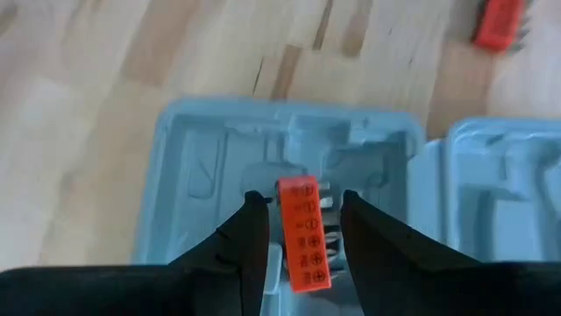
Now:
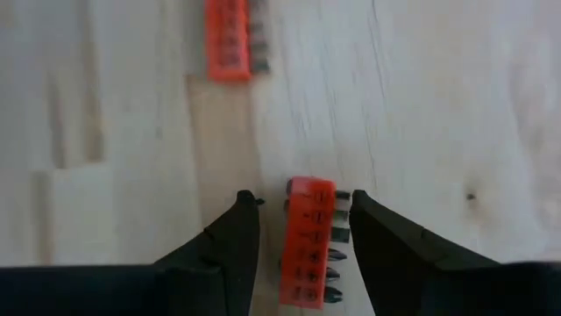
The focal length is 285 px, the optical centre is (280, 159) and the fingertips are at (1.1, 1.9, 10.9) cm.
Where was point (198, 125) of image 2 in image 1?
[445, 69]
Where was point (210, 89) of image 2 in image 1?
[463, 48]
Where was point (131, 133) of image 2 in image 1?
[387, 51]
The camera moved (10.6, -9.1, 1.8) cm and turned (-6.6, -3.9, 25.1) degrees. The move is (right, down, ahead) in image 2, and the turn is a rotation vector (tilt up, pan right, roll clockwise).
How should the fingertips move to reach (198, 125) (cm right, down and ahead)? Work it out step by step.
In image 1: (445, 69)
Lens distortion: small
Without the rotation = (445, 69) rotated by (6.6, 3.9, -25.1) degrees = (415, -46)
Parallax in x = 415 - 198 = 217 px
Pixels from centre = 415 - 280 = 135 px
Depth = (focal length * move right - pixels from centre * move ahead) / parallax = (285 * 10.6 - 135 * 1.8) / 217 = (3021 - 243) / 217 = 2778 / 217 = 12.8 cm
Right of the camera = (x - centre x) * depth / focal length = (198 - 280) * 12.8 / 285 = -3.7 cm
Down from the camera = (y - centre y) * depth / focal length = (125 - 159) * 12.8 / 285 = -1.5 cm
Offset = (right, down, depth) - fingertips = (-3.7, -1.5, 12.8) - (1.1, 1.9, 10.9) = (-4.8, -3.4, 1.9) cm
Between the fingers? no
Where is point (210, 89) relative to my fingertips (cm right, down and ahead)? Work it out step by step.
In image 1: (463, 48)
Lens distortion: small
Without the rotation = (463, 48) rotated by (6.6, 3.9, -25.1) degrees = (425, -78)
Parallax in x = 425 - 210 = 215 px
Pixels from centre = 425 - 280 = 145 px
Depth = (focal length * move right - pixels from centre * move ahead) / parallax = (285 * 10.6 - 145 * 1.8) / 215 = (3021 - 261) / 215 = 2760 / 215 = 12.8 cm
Right of the camera = (x - centre x) * depth / focal length = (210 - 280) * 12.8 / 285 = -3.1 cm
Down from the camera = (y - centre y) * depth / focal length = (89 - 159) * 12.8 / 285 = -3.1 cm
Offset = (right, down, depth) - fingertips = (-3.1, -3.1, 12.8) - (1.1, 1.9, 10.9) = (-4.2, -5.0, 1.9) cm
Between the fingers? no
